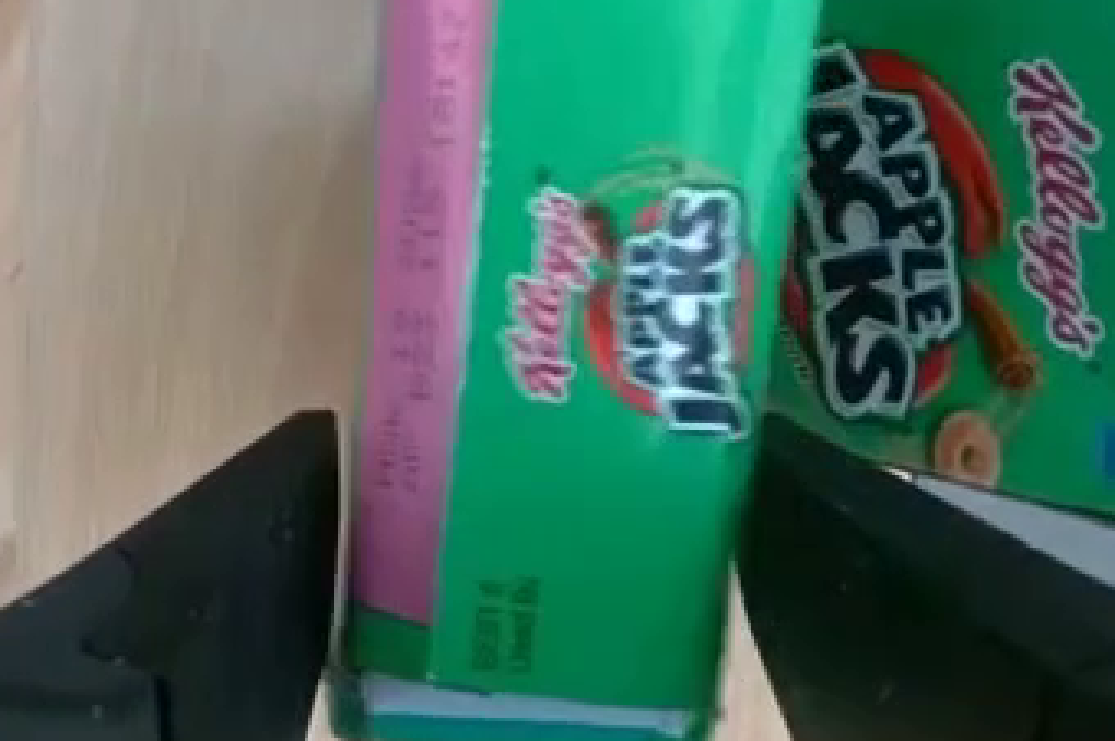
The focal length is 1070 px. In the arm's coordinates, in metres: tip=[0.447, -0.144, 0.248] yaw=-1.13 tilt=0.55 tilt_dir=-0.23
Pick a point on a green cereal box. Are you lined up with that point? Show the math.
Green cereal box: pixel (552, 306)
Going straight down, the gripper lands at: (536, 457)
Error right in the image: about -0.010 m
Error up in the image: about 0.015 m
Image right, in the arm's axes = (cos(yaw), sin(yaw)) = (cos(-1.13), sin(-1.13)) = (0.427, -0.904)
Image up, in the arm's axes = (-sin(yaw), cos(yaw)) = (0.904, 0.427)
Move = error right * image right + error up * image up = -0.010 * (0.427, -0.904) + 0.015 * (0.904, 0.427) = (0.009, 0.015) m
Goal = tip + move = (0.447, -0.144) + (0.009, 0.015) = (0.456, -0.129) m
Distance to move = sqrt(0.009^2 + 0.015^2) = 0.017 m
Lined up (within 0.02 m)? 0.017 < 0.02, so yes
